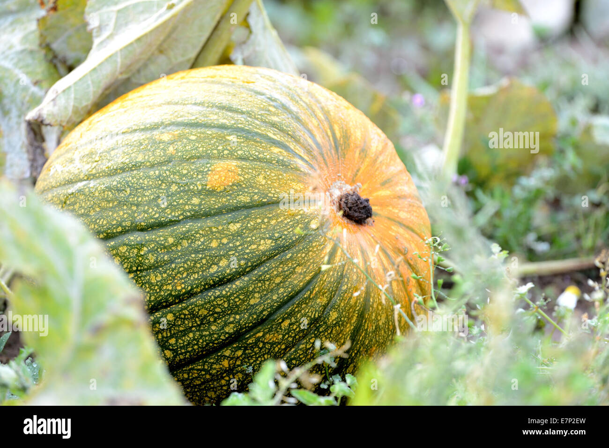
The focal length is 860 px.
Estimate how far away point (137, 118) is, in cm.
63.3
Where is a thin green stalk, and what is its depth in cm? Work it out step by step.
Position in the image: (456, 101)
Edge pixels: (449, 179), (465, 22)
Span in pixels = √((465 - 449)² + (179 - 22)²) = 158 px
True span ≈ 15.6 cm
Depth = focal length × true span / span in pixels = 860 × 15.6 / 158 = 84.9 cm
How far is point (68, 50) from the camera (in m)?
0.766
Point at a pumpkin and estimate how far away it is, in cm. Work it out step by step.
Position in the image: (249, 221)
Edge pixels: (72, 132), (410, 300)
Span in pixels = √((410 - 72)² + (300 - 132)²) = 377 px
True span ≈ 26.9 cm
Depth = focal length × true span / span in pixels = 860 × 26.9 / 377 = 61.4 cm
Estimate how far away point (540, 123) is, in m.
0.942
